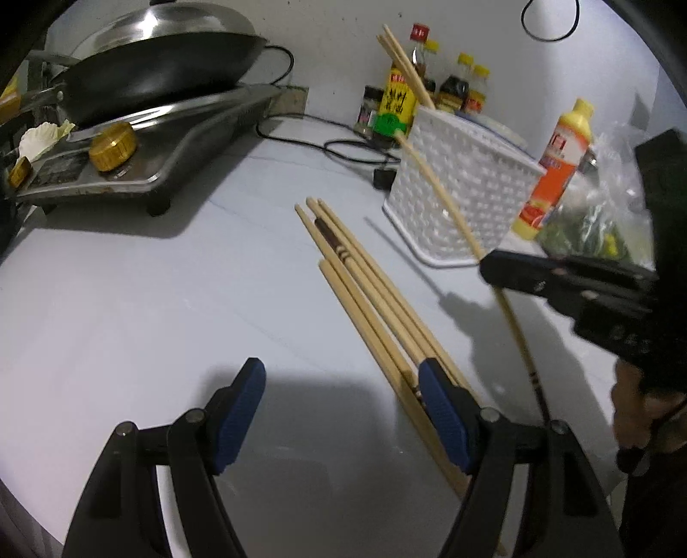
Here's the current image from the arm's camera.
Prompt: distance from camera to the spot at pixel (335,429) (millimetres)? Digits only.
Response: 121

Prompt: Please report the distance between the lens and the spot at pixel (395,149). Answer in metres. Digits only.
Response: 0.440

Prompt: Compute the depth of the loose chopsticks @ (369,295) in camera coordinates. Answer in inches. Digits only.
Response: 7.1

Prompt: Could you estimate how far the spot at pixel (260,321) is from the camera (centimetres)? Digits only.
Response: 15.4

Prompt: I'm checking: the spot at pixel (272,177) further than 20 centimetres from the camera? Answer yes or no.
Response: Yes.

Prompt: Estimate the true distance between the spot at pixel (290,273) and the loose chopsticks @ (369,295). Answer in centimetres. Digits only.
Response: 5.7

